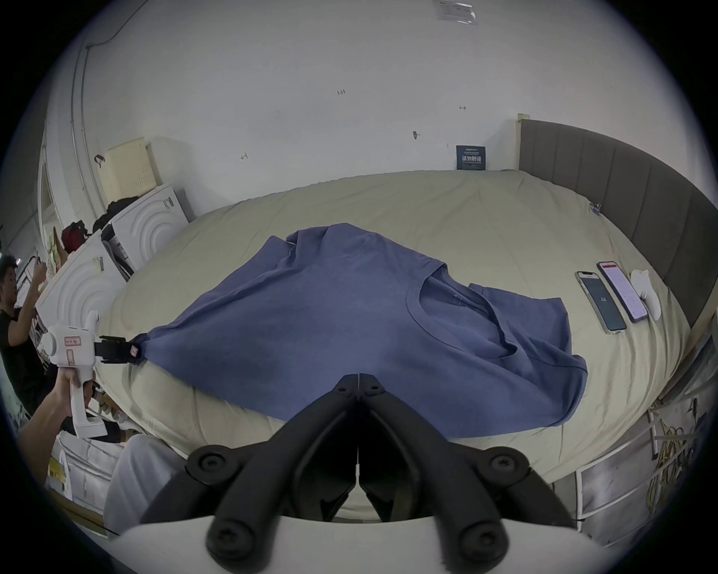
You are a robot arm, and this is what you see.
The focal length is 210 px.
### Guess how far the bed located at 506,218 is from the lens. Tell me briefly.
Looks like 436 millimetres.

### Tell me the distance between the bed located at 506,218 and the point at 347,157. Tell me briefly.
901 millimetres

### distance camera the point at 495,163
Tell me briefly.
923 millimetres from the camera.

